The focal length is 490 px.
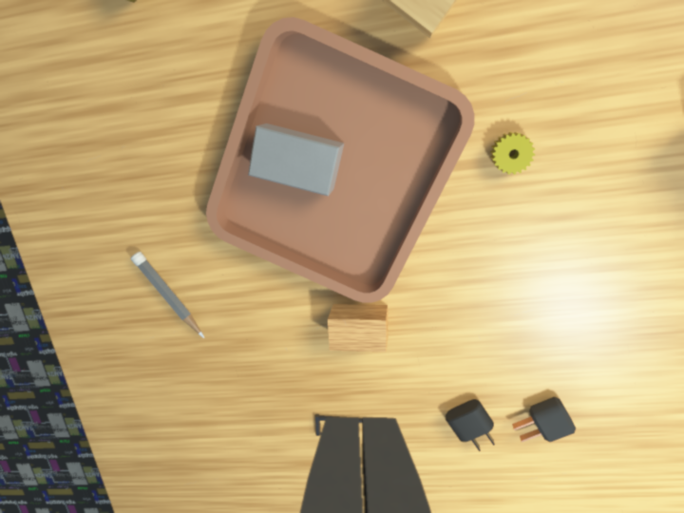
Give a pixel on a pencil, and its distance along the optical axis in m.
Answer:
(164, 291), 0.393 m

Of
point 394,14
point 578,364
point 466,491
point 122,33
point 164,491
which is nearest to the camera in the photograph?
point 394,14

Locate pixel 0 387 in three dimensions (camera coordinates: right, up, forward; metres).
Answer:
(-0.919, -0.352, 1.324)

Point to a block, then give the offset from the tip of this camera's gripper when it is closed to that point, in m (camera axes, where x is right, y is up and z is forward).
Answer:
(294, 159), offset (-0.035, 0.105, 0.208)

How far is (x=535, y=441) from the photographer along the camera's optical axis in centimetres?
40.1

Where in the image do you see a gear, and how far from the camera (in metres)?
[519, 157], 0.319 metres

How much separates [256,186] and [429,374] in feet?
0.658

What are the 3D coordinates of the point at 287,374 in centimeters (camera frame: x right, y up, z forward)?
(-4.6, -9.9, 41.3)

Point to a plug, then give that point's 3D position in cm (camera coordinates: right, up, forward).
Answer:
(470, 422), at (10.1, -13.0, 38.5)

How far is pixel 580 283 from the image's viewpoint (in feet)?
1.158

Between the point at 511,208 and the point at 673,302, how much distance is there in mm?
134

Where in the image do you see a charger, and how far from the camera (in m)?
(547, 421), 0.373 m

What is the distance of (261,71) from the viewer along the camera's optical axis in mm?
317

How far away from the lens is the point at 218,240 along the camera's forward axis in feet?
1.252

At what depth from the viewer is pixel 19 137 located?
0.377m

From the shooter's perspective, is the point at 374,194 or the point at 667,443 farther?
the point at 667,443

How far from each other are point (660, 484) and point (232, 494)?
37.0 centimetres

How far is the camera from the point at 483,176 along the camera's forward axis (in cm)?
33.8

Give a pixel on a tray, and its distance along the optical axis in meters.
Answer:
(374, 168), 0.344 meters

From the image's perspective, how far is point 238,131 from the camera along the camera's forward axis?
0.332 metres

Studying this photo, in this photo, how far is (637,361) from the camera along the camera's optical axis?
1.201 ft

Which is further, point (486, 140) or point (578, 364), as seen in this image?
point (578, 364)

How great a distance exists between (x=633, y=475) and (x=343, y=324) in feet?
0.886
